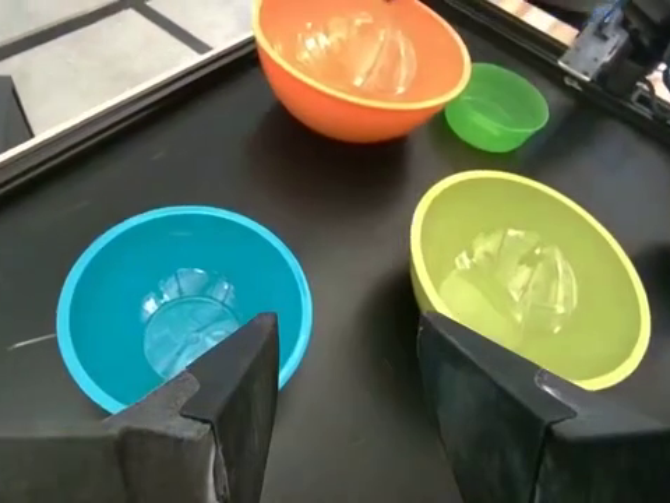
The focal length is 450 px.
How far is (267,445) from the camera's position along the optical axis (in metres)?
0.088

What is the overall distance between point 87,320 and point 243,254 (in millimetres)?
115

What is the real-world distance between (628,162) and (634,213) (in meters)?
0.102

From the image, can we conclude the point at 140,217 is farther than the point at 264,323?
Yes

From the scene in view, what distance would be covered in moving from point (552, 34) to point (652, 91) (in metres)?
0.177

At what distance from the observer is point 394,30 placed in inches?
21.49

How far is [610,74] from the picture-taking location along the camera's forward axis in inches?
24.97

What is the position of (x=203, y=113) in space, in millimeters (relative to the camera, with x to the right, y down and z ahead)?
(-146, -152, 491)

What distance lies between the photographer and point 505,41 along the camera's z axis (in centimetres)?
74.3

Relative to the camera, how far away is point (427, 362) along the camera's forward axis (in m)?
0.100

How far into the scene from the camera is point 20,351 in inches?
12.07

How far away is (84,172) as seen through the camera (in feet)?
1.330

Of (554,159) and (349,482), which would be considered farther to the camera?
(554,159)

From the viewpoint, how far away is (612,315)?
0.370 m

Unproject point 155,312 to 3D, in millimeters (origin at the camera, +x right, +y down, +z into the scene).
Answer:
(-137, 46, 336)

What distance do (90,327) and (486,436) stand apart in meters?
0.274

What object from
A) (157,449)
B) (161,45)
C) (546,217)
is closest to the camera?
(157,449)

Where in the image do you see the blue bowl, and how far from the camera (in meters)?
(184,315), 0.343 meters
